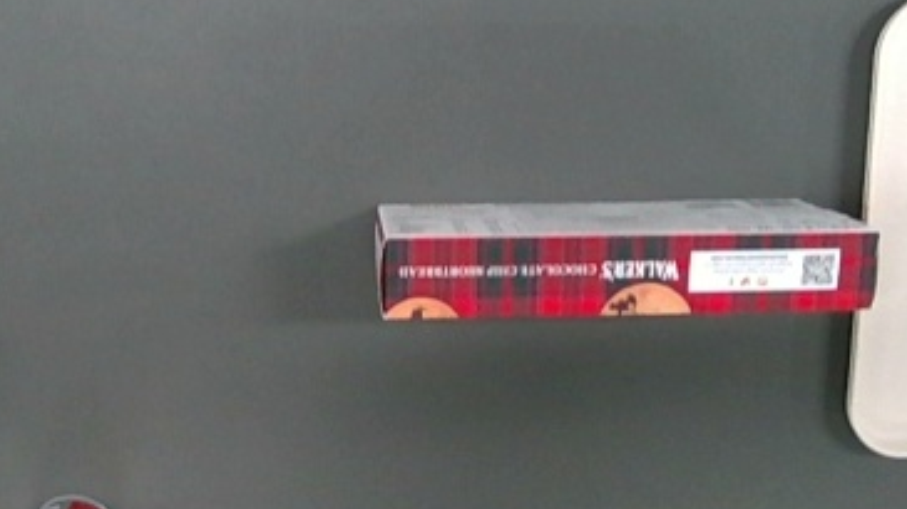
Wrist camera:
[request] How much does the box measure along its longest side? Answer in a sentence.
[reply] Measured end to end, the box is approximately 238 mm.
